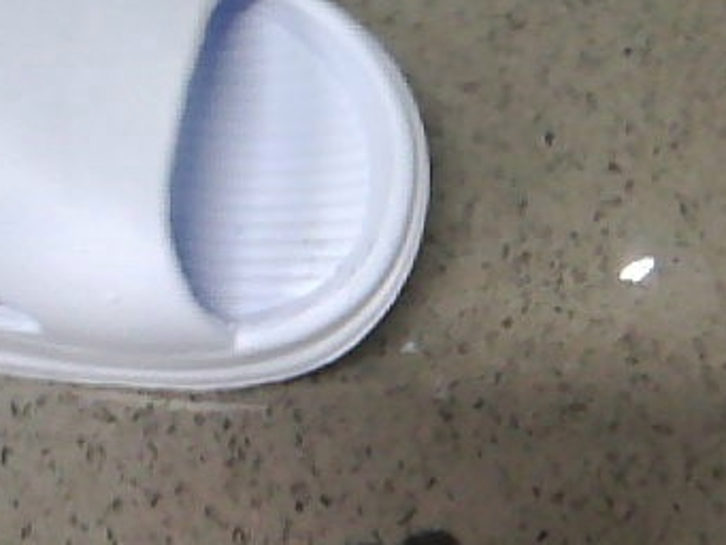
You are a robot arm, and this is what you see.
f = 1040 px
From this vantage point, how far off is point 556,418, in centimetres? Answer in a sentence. The depth of point 556,418 is 22.0 centimetres.
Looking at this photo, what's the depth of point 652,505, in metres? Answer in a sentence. Point 652,505 lies at roughly 0.212 metres from the camera.
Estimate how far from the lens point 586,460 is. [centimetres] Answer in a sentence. Point 586,460 has a depth from the camera of 21.6 centimetres.
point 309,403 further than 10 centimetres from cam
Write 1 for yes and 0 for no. 1
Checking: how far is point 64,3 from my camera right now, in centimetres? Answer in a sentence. The camera is separated from point 64,3 by 20.9 centimetres.
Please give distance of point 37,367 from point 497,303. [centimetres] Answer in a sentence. The distance separating point 37,367 and point 497,303 is roughly 9.9 centimetres.
